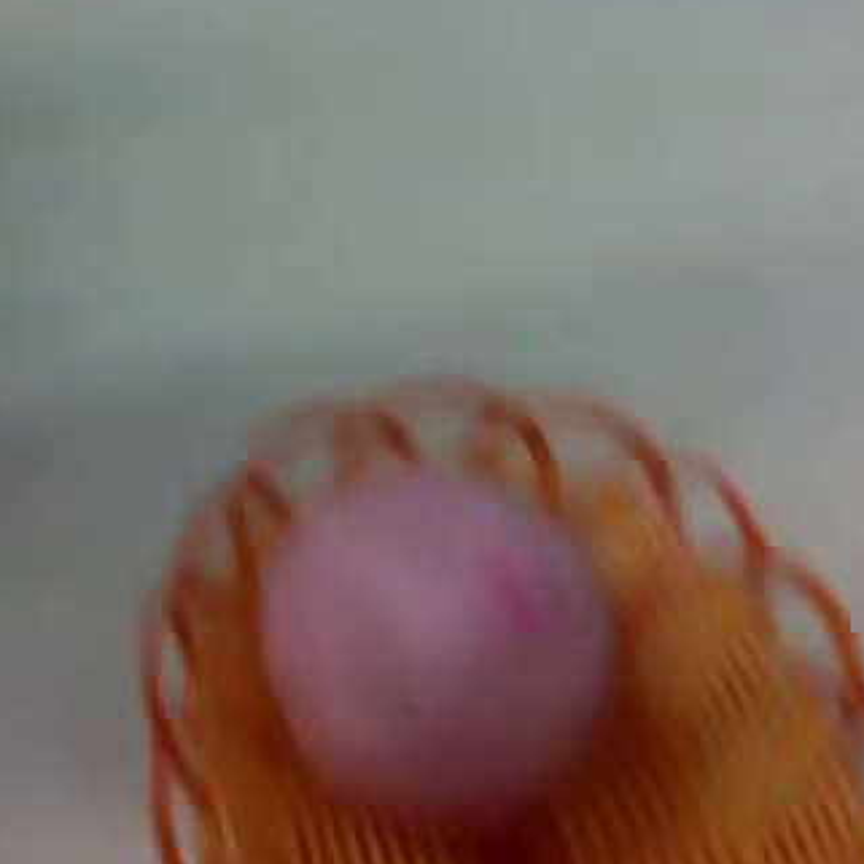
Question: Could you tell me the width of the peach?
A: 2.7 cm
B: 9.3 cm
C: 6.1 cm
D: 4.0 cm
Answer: C: 6.1 cm

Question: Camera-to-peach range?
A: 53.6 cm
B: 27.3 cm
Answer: B: 27.3 cm

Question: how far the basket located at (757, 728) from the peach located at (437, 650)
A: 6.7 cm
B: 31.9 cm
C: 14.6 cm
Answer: A: 6.7 cm

